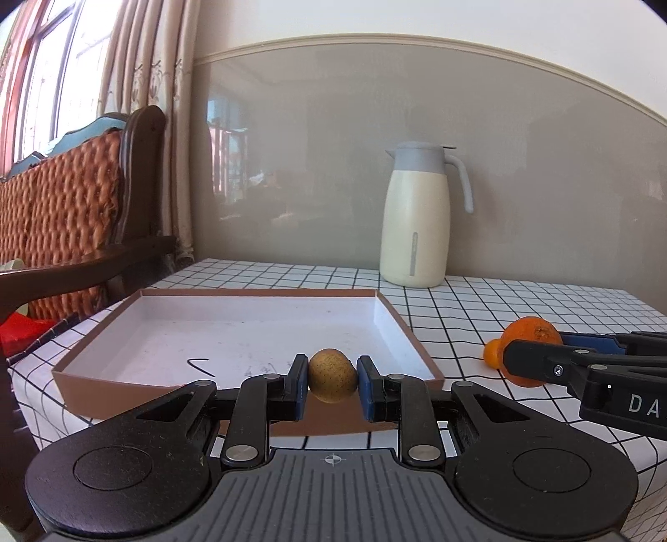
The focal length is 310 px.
Q1. What is the Euclidean distance between the point at column 149, row 299 and the point at column 197, row 440?
a: 8.1 centimetres b: 17.5 centimetres c: 37.4 centimetres
A1. c

Q2. From the camera's point of view, is the point at column 160, row 389 or the point at column 149, row 299 farther away?
a: the point at column 149, row 299 b: the point at column 160, row 389
A2. a

Q3. Find the distance between the point at column 250, row 360 and the camera.
a: 31.5 centimetres b: 10.7 centimetres c: 53.9 centimetres d: 18.4 centimetres
A3. a

